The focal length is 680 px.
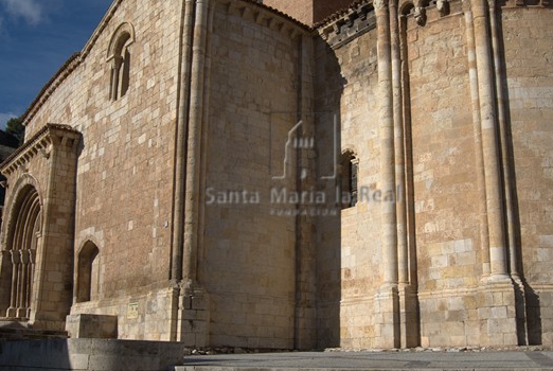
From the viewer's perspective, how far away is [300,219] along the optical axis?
702 inches

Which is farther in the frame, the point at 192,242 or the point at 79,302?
the point at 79,302

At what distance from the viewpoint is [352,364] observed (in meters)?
10.1

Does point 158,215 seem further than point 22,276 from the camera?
No

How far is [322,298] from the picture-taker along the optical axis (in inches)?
680

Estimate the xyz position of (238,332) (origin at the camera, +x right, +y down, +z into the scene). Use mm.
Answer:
(-876, 3435, 16090)

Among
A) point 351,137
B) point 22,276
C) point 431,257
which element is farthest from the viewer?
point 22,276

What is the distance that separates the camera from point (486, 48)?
15.0m

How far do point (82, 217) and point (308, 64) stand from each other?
26.7 feet

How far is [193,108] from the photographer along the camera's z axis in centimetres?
1653

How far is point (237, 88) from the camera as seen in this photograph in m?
17.7

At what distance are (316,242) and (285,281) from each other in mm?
1356

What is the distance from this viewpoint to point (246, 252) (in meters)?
16.6

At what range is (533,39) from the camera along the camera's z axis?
1519 cm

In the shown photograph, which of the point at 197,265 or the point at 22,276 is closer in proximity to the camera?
the point at 197,265

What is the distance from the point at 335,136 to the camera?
18.1 meters

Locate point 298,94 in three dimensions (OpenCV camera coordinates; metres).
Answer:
(0.61, -2.54, 19.04)

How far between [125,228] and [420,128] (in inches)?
314

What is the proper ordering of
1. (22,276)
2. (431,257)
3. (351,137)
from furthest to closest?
1. (22,276)
2. (351,137)
3. (431,257)

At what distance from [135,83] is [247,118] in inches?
144

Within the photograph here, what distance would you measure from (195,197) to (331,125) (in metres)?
4.55

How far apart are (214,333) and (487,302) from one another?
20.2 ft

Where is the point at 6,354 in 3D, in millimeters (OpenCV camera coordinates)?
(-4705, 2948, 12169)
